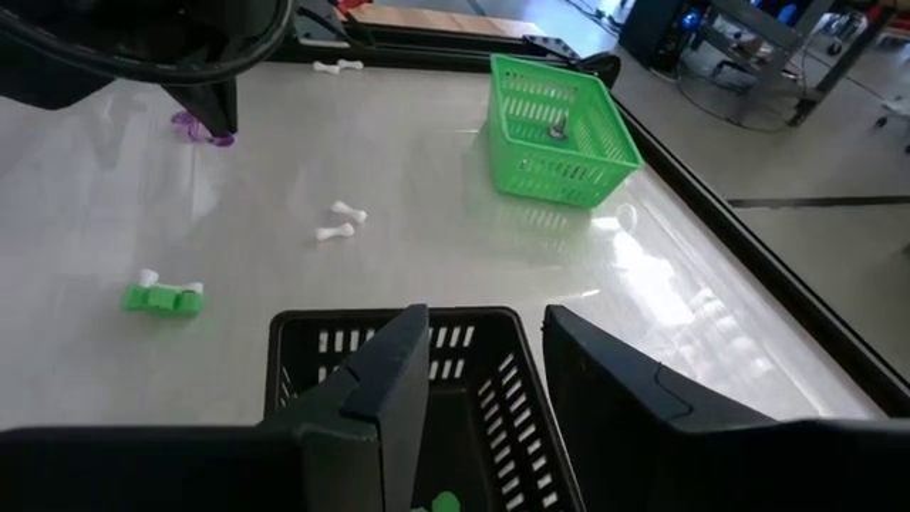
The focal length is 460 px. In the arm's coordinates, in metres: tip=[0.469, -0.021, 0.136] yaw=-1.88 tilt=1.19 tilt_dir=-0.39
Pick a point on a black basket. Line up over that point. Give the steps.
Black basket: pixel (501, 414)
Where the gripper would land: below the picture
Error right in the picture ~ 0.035 m
Error up in the picture ~ 0.041 m
Picture right, in the arm's axes = (cos(yaw), sin(yaw)) = (cos(-1.88), sin(-1.88)) = (-0.304, -0.953)
Picture up, in the arm's axes = (-sin(yaw), cos(yaw)) = (0.953, -0.304)
Move = error right * picture right + error up * picture up = 0.035 * (-0.304, -0.953) + 0.041 * (0.953, -0.304) = (0.028, -0.046) m
Target = tip + move = (0.469, -0.021) + (0.028, -0.046) = (0.497, -0.067) m
Distance to move = sqrt(0.028**2 + (-0.046)**2) = 0.054 m
Lined up before moving (within 0.02 m)? 0.054 >= 0.02, so no
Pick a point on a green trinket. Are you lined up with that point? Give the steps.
Green trinket: pixel (161, 297)
Where the gripper would land: below the picture
Error right in the picture ~ -0.136 m
Error up in the picture ~ 0.086 m
Picture right, in the arm's axes = (cos(yaw), sin(yaw)) = (cos(-1.88), sin(-1.88)) = (-0.304, -0.953)
Picture up, in the arm's axes = (-sin(yaw), cos(yaw)) = (0.953, -0.304)
Move = error right * picture right + error up * picture up = -0.136 * (-0.304, -0.953) + 0.086 * (0.953, -0.304) = (0.123, 0.103) m
Target = tip + move = (0.469, -0.021) + (0.123, 0.103) = (0.592, 0.082) m
Distance to move = sqrt(0.123**2 + 0.103**2) = 0.160 m
Lined up (within 0.02 m)? 0.160 >= 0.02, so no
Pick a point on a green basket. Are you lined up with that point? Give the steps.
Green basket: pixel (558, 125)
Where the gripper would land: below the picture
Error right in the picture ~ 0.119 m
Error up in the picture ~ 0.359 m
Picture right, in the arm's axes = (cos(yaw), sin(yaw)) = (cos(-1.88), sin(-1.88)) = (-0.304, -0.953)
Picture up, in the arm's axes = (-sin(yaw), cos(yaw)) = (0.953, -0.304)
Move = error right * picture right + error up * picture up = 0.119 * (-0.304, -0.953) + 0.359 * (0.953, -0.304) = (0.306, -0.223) m
Target = tip + move = (0.469, -0.021) + (0.306, -0.223) = (0.775, -0.244) m
Distance to move = sqrt(0.306**2 + (-0.223)**2) = 0.379 m
Lined up (within 0.02 m)? 0.379 >= 0.02, so no
